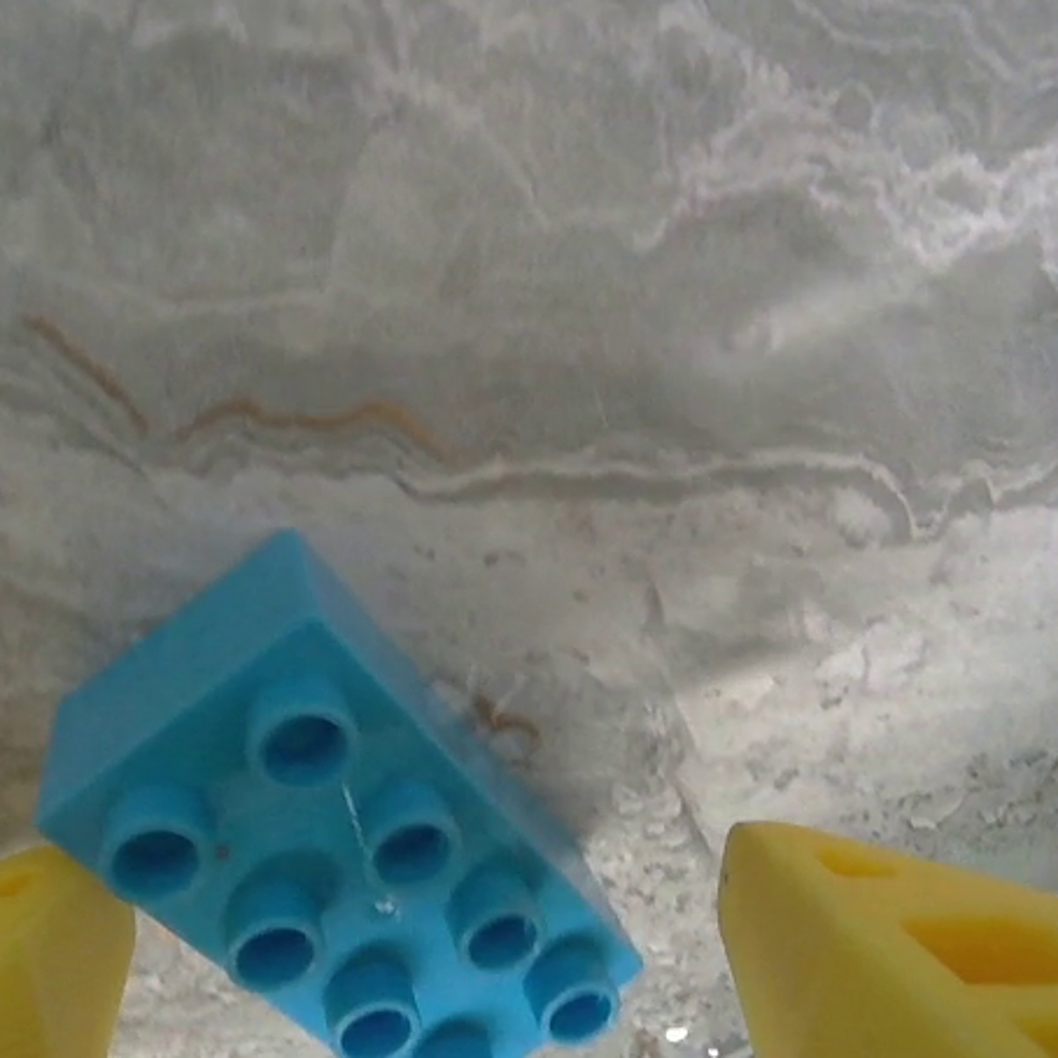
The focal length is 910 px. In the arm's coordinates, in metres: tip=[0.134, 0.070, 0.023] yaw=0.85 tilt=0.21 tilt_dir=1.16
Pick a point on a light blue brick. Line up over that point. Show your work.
Light blue brick: at (332, 854)
Where the gripper would land: (426, 872)
Gap right in the image ≈ -0.010 m
Gap up in the image ≈ 0.005 m
Image right, in the arm's axes = (cos(yaw), sin(yaw)) = (cos(0.85), sin(0.85)) = (0.660, 0.751)
Image up, in the arm's axes = (-sin(yaw), cos(yaw)) = (-0.751, 0.660)
Move = gap right * image right + gap up * image up = -0.010 * (0.660, 0.751) + 0.005 * (-0.751, 0.660) = (-0.010, -0.004) m
New position = tip + move = (0.134, 0.070) + (-0.010, -0.004) = (0.124, 0.066) m
Distance to move = sqrt((-0.010)^2 + (-0.004)^2) = 0.011 m
Lined up before moving (within 0.02 m)? 0.011 < 0.02, so yes
